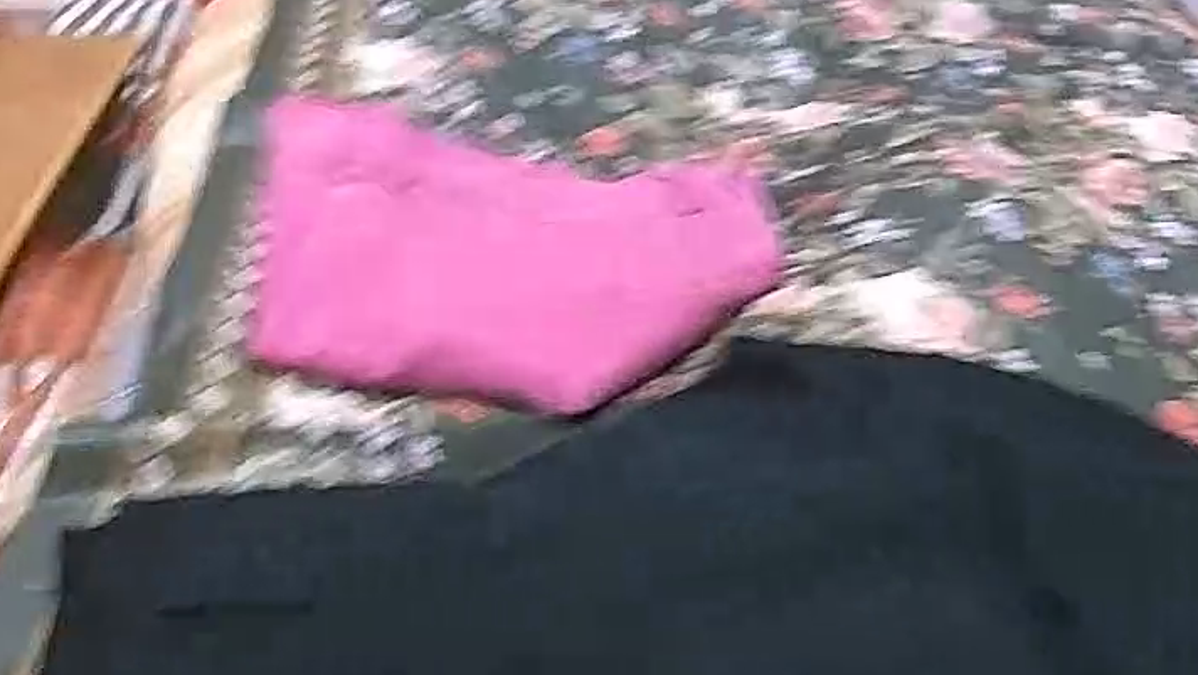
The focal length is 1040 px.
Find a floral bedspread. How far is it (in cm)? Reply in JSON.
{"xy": [1101, 216], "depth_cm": 42.7}
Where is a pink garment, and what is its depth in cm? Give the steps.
Location: (428, 261)
Endpoints: (264, 232), (751, 299)
Apparent size = √((751 - 264)² + (299 - 232)²) = 492 px
Actual size ≈ 21.6 cm
Distance = focal length × actual size / apparent size = 1040 × 21.6 / 492 = 45.7 cm
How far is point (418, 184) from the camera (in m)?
0.49
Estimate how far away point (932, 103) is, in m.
0.56
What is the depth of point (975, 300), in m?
0.37
